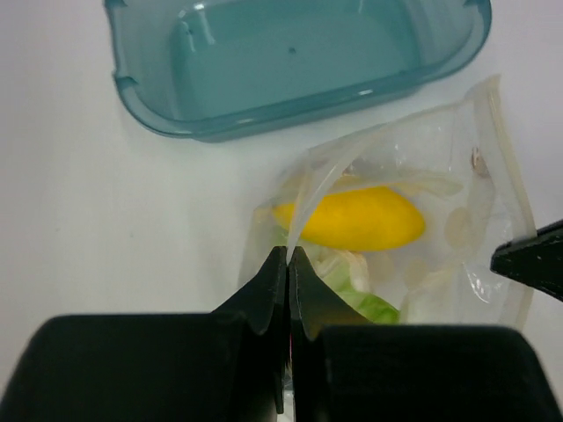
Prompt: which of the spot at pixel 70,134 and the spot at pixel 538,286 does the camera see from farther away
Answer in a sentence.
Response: The spot at pixel 70,134 is further away.

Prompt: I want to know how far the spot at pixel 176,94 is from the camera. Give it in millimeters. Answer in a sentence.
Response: Its depth is about 407mm.

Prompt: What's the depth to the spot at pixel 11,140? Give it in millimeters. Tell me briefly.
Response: Around 405mm.

